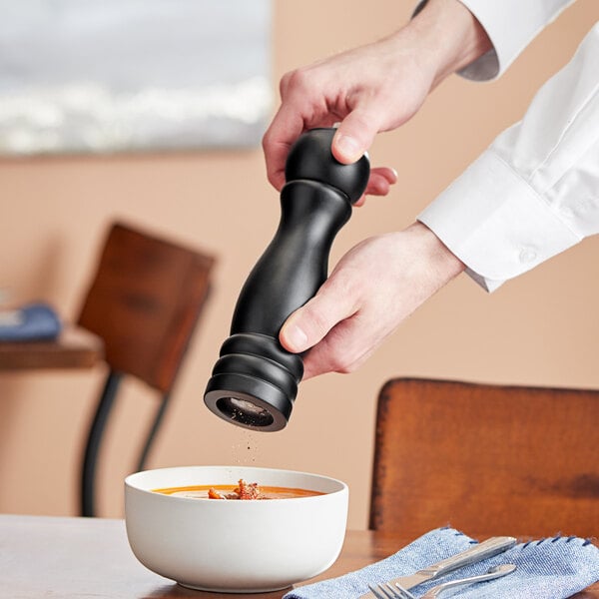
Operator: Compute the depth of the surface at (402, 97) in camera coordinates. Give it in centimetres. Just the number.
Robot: 127.0
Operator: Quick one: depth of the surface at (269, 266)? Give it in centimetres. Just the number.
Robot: 104.0
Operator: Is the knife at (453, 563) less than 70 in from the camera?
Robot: yes
